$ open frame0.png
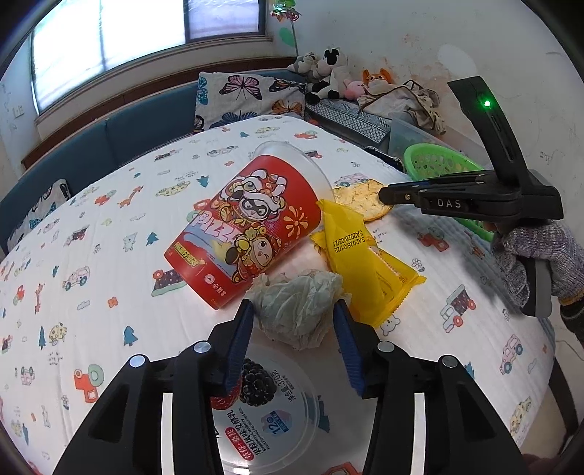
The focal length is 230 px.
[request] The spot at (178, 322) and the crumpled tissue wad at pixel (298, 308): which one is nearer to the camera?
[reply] That's the crumpled tissue wad at pixel (298, 308).
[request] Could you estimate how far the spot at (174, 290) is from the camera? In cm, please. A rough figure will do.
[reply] Roughly 17 cm from the viewpoint.
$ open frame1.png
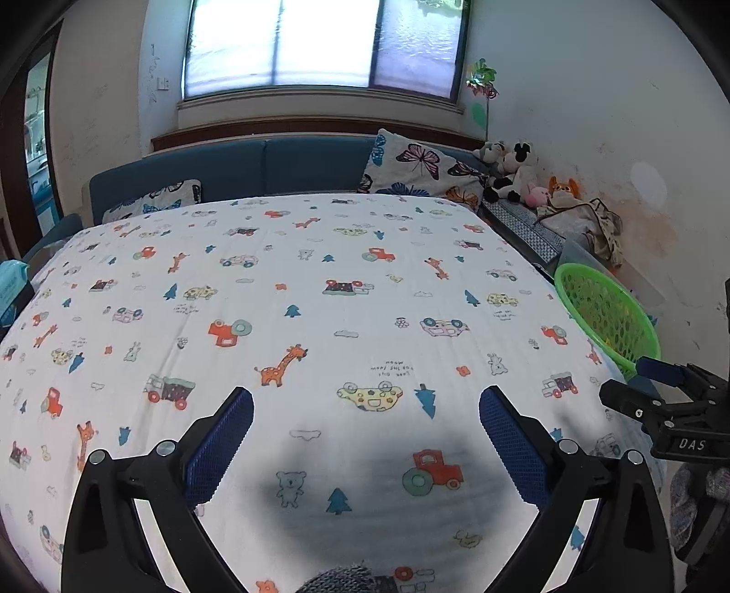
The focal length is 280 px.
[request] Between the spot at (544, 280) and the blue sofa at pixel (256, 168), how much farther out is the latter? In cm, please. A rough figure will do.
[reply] By about 71 cm.
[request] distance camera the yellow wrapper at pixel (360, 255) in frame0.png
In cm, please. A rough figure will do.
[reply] About 13 cm.
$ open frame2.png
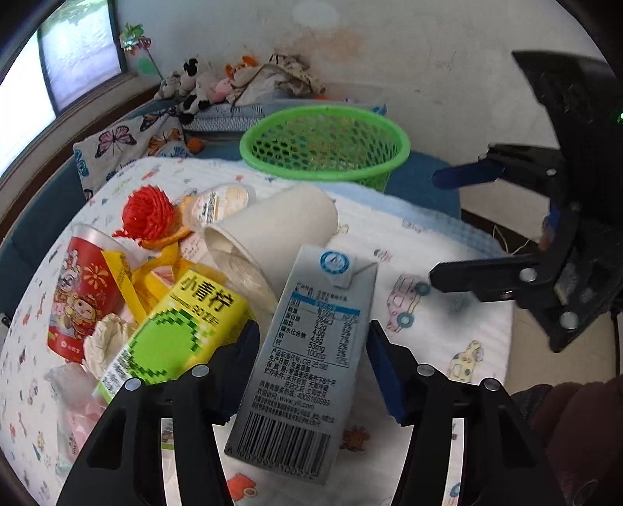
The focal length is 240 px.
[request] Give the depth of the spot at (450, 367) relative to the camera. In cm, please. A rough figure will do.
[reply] 14 cm.
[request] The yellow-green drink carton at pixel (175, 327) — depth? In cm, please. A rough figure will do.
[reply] Around 11 cm.
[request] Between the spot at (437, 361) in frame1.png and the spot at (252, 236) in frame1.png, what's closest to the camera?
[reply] The spot at (437, 361) in frame1.png is nearer the lens.
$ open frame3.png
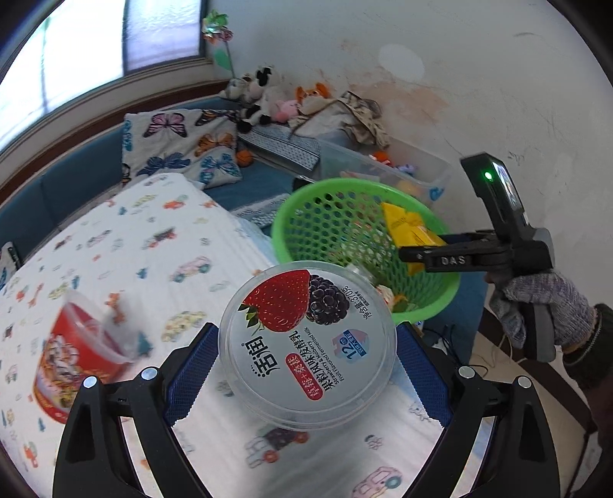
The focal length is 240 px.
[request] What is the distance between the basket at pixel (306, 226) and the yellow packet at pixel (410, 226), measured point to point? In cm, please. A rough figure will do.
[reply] I'd say 18 cm.
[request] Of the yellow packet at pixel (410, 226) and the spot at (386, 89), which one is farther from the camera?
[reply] The spot at (386, 89) is the farther one.
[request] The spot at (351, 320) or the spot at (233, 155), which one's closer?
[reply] The spot at (351, 320), by the look of it.
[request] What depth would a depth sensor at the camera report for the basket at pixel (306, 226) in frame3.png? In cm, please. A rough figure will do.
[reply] I'd estimate 40 cm.
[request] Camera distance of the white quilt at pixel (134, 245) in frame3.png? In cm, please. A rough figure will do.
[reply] Roughly 27 cm from the viewpoint.
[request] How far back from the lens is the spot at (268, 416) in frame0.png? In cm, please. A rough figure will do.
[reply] That's 10 cm.
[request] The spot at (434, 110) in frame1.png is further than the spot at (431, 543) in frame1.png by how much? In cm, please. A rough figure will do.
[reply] The spot at (434, 110) in frame1.png sits 151 cm further back.
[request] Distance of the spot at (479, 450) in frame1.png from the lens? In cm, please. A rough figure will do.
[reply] 18 cm, roughly.
